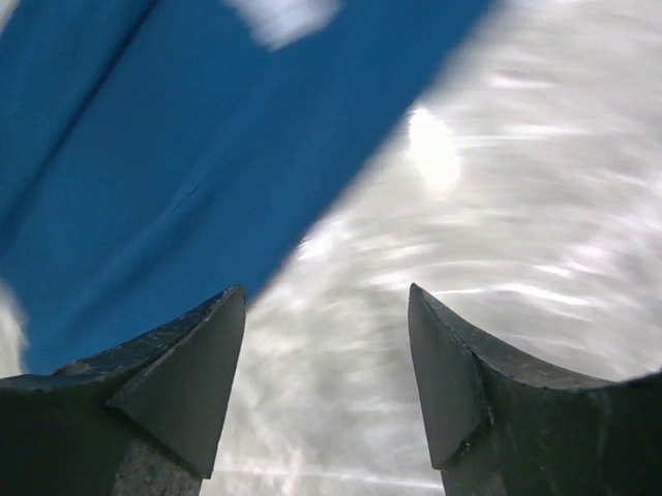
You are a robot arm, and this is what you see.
distant one of the spot at pixel (379, 95), the spot at pixel (99, 409):
The spot at pixel (379, 95)
the spot at pixel (325, 409) ↔ the spot at pixel (570, 349) distance:
13.3 cm
distance between the spot at pixel (379, 95) and the spot at pixel (150, 133):
14.5 cm
the spot at pixel (325, 409) range from camera:
23.0 cm
